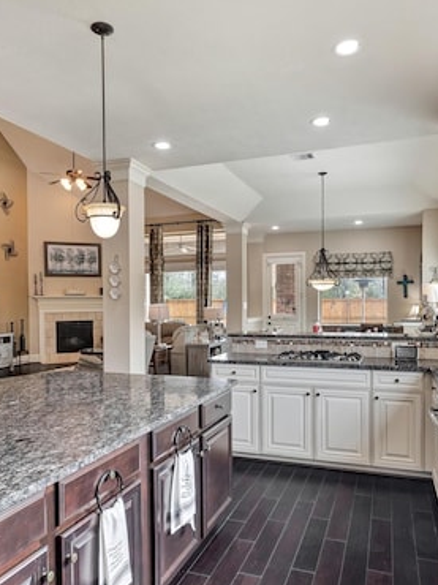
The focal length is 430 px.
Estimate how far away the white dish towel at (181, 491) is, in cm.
205.7
